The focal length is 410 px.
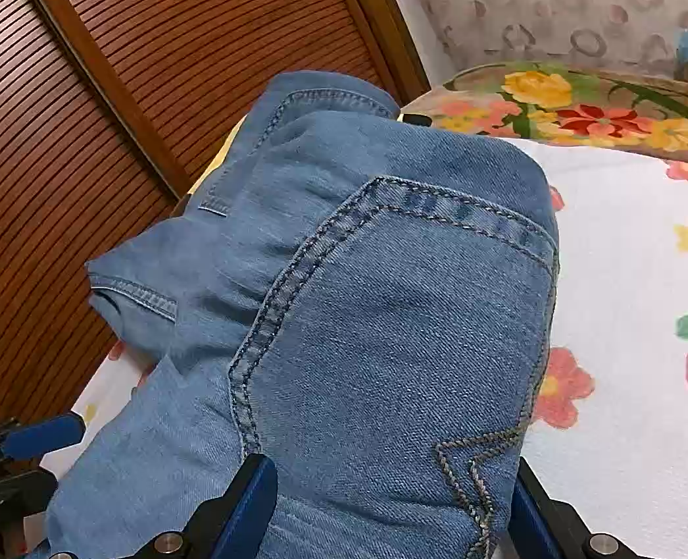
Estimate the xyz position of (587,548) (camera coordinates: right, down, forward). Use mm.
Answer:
(49, 52, 60)

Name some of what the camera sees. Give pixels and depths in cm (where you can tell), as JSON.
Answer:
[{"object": "jeans", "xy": [390, 339]}, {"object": "slatted wooden door", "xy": [28, 141]}, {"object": "floral blanket", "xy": [620, 115], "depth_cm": 71.5}]

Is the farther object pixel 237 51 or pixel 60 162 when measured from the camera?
pixel 237 51

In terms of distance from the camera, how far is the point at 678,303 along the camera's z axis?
0.443ft

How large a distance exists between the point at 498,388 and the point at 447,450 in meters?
0.022

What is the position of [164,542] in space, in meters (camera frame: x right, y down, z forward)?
(-0.040, 0.052, 0.069)

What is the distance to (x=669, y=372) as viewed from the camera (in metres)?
0.117

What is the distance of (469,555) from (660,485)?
0.233 ft

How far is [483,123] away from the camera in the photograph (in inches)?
34.01

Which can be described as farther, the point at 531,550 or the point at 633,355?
the point at 633,355

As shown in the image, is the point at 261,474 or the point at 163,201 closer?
the point at 261,474

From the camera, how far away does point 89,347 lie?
699 mm

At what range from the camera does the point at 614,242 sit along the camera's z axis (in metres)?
0.175

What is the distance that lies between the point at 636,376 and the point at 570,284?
0.184ft

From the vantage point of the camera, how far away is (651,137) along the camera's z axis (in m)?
0.623

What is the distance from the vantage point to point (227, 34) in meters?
0.765

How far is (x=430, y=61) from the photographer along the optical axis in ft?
6.078

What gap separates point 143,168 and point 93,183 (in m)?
0.105
